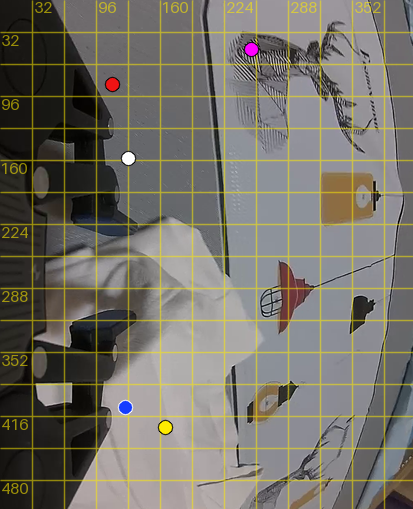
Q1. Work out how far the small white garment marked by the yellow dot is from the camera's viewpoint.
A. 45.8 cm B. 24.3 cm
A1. B.

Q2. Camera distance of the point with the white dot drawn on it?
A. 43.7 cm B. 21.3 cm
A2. B.

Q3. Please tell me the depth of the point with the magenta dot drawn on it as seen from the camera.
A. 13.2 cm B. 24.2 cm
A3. B.

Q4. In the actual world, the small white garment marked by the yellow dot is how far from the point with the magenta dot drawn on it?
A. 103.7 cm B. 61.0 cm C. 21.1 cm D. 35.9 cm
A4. D.

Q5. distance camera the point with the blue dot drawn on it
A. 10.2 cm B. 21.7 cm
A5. B.

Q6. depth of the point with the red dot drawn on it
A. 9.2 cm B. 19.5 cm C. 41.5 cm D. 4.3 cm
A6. B.

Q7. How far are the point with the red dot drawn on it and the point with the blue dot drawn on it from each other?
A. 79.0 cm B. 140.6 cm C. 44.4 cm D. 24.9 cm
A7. D.

